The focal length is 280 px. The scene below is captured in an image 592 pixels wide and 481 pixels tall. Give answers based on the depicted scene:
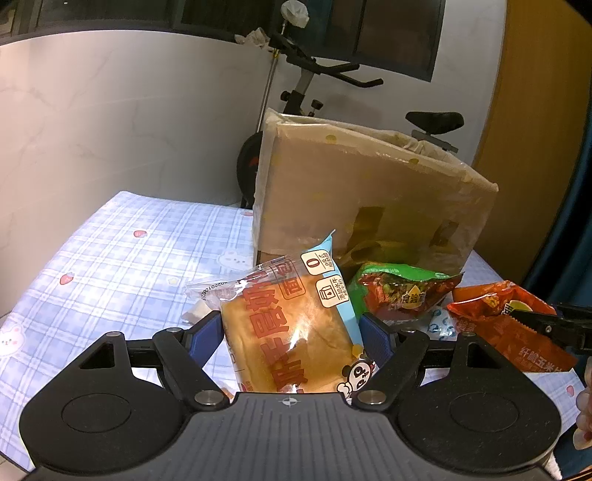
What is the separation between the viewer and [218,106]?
1.209 m

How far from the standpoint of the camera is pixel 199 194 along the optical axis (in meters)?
1.374

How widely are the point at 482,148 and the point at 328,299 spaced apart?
782 millimetres

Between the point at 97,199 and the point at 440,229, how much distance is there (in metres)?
1.146

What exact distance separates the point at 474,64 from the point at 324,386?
1513 mm

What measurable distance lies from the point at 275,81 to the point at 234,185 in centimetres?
66.9

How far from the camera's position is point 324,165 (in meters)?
0.250

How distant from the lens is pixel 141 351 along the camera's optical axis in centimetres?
8.5

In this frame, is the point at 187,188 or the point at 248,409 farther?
the point at 187,188

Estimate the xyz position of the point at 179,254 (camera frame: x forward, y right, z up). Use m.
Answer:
(0.399, -0.175, -0.008)

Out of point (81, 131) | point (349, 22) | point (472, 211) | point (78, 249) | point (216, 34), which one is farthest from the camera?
point (349, 22)

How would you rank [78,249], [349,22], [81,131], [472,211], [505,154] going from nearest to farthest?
1. [472,211]
2. [78,249]
3. [505,154]
4. [81,131]
5. [349,22]

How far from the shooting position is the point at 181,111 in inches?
41.57

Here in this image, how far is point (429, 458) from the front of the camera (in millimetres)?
36

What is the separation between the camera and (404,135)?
0.431 metres

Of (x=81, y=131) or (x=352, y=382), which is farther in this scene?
(x=81, y=131)

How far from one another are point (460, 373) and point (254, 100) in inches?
63.33

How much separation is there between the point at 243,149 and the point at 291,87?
47.4 centimetres

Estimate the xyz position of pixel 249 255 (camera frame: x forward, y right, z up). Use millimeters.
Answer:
(428, -69, -10)

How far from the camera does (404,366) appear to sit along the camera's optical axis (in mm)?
70

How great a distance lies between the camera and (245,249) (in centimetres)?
44.3

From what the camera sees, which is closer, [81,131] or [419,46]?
[81,131]

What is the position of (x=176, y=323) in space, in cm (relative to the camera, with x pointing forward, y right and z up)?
(28.9, -13.5, -8.5)
